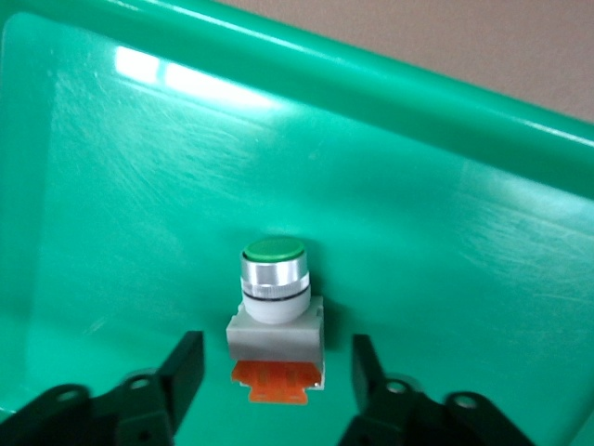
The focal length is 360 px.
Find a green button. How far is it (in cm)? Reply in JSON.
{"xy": [275, 250], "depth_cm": 14.6}
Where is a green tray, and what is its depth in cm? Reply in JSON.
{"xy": [176, 132], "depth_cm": 15.2}
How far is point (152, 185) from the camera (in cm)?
15.9
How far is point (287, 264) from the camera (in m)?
0.136
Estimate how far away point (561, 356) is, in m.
0.161
